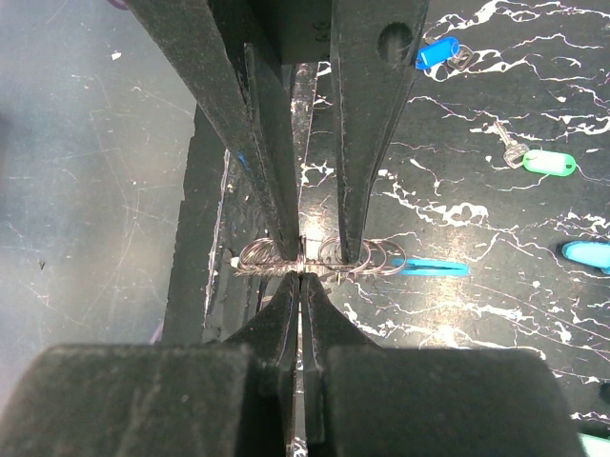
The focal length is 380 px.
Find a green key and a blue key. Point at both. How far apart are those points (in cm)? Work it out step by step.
Green key: pixel (558, 164), depth ≈ 36.9 cm
Blue key: pixel (445, 48), depth ≈ 39.9 cm
Gap in the image plane ≈ 16.5 cm
Depth gap = 39.9 - 36.9 = 3.0 cm
Straight-line distance = sqrt(gap in the image plane^2 + depth gap^2) = sqrt(16.5^2 + 3.0^2) = 16.8 cm
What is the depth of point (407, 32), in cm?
8.1
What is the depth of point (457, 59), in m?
0.40
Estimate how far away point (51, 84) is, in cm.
52.5
